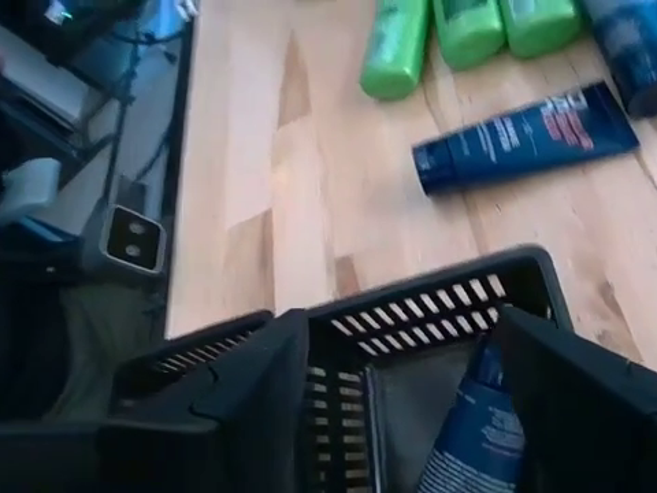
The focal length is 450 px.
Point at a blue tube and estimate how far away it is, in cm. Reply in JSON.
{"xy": [567, 130], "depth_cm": 21.2}
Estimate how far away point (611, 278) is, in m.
0.19
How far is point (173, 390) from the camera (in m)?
0.06
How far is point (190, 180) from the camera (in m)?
0.36
